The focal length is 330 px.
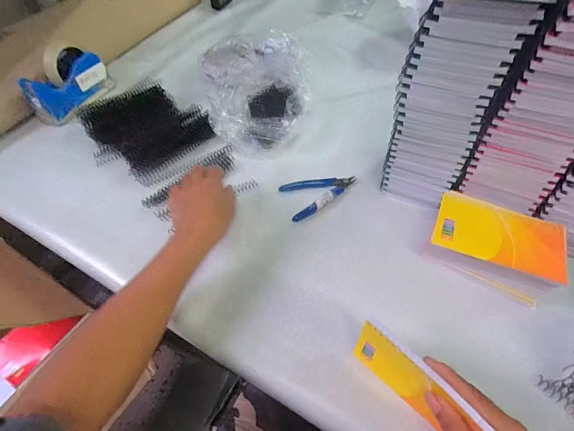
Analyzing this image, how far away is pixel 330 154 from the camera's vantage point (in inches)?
22.71

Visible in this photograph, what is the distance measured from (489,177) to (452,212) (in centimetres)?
6.7

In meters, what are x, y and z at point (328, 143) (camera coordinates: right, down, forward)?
(0.075, -0.129, 0.592)

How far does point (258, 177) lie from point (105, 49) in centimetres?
52.8

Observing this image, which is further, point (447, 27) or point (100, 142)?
point (100, 142)

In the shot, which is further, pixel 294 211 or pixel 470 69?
pixel 294 211

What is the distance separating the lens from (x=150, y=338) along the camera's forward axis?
1.117 ft

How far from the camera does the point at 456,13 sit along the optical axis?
0.996ft

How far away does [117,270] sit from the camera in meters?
0.463

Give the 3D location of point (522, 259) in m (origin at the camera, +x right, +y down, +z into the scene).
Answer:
(0.250, 0.047, 0.355)

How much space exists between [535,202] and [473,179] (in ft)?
0.235

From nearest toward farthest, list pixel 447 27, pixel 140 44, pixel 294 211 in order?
pixel 447 27 → pixel 294 211 → pixel 140 44

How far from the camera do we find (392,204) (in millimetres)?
491

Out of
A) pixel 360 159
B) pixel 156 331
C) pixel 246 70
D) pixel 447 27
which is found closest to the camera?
pixel 447 27

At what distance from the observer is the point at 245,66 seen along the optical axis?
0.654 m

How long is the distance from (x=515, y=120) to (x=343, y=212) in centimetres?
23.1

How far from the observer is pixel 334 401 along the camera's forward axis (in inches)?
13.66

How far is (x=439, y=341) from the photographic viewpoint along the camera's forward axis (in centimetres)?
37.7

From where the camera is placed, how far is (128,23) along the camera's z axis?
78.7 cm

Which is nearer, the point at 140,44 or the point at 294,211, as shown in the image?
the point at 294,211

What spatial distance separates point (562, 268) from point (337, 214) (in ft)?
0.853

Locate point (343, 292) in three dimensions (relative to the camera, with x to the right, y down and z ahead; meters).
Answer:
(0.071, 0.095, 0.415)

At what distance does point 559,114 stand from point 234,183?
0.412m
